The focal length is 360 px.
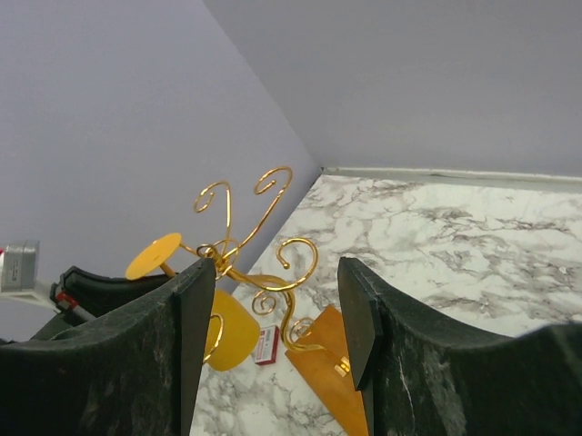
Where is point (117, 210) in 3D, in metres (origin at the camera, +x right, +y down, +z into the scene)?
(-0.344, -0.019, 0.701)

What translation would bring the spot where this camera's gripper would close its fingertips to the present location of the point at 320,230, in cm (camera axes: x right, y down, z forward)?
(7.1, 0.6, 68.0)

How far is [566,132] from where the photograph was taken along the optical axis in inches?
21.04

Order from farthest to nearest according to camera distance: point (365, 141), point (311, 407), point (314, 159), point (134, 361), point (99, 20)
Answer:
1. point (314, 159)
2. point (365, 141)
3. point (99, 20)
4. point (311, 407)
5. point (134, 361)

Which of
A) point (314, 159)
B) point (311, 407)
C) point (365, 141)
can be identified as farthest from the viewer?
point (314, 159)

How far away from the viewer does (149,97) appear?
0.713m

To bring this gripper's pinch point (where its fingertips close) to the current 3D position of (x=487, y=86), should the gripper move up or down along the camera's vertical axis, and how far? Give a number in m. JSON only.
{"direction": "up", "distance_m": 0.225}

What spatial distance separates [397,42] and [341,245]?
1.293 feet

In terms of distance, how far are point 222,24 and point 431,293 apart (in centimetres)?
70.6

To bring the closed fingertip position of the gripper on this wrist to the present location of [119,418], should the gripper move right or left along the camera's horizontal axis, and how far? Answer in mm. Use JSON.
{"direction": "left", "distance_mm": 26}

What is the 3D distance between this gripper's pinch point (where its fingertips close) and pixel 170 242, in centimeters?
29.1

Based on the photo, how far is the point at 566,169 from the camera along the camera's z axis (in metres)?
0.582

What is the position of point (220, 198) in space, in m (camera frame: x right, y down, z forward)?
(-0.169, -0.050, 0.842)

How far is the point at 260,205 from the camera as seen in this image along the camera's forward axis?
3.008 feet

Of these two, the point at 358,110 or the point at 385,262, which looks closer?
the point at 385,262

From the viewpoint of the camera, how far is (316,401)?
56.0 cm

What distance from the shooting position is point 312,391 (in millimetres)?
574

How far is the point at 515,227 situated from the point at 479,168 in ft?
0.531

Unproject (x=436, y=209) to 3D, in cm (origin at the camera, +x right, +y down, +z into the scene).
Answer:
(27.5, -2.0, 68.5)

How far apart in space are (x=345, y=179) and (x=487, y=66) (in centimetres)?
43.4

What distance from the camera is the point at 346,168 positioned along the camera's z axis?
94.9cm

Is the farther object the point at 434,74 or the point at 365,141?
the point at 365,141

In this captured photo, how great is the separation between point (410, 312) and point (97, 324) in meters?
0.074

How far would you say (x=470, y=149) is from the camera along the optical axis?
0.668m

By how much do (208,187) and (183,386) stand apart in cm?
70.6

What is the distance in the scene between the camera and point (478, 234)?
1.968 ft

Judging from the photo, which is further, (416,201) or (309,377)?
(416,201)
